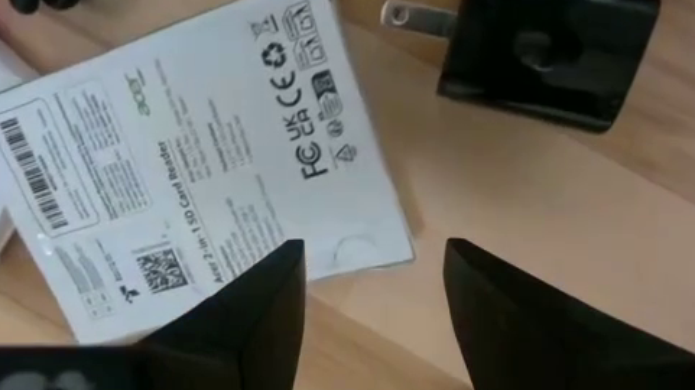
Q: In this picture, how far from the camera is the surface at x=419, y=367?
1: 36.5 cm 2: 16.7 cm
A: 2
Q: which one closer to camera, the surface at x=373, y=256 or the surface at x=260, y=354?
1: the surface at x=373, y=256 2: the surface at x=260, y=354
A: 2
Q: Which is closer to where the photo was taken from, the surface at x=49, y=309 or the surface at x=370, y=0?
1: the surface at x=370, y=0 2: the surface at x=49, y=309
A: 1
